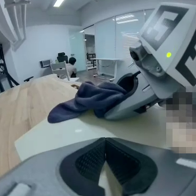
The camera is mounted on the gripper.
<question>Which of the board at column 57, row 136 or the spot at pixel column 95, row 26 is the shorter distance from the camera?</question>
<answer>The board at column 57, row 136.</answer>
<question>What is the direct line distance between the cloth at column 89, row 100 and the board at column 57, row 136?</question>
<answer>0.090 m.</answer>
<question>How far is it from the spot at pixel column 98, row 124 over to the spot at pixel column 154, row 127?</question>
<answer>0.108 m.</answer>
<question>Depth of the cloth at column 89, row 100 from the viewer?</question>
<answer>0.151 m.</answer>
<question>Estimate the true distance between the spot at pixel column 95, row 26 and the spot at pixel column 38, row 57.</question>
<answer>2.855 m.</answer>
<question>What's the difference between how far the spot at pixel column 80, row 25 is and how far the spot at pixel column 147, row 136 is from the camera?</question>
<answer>3.313 m.</answer>
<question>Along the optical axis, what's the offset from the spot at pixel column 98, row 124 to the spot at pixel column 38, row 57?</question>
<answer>2.567 m.</answer>
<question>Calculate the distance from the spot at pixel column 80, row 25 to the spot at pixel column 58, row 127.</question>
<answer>5.229 m.</answer>
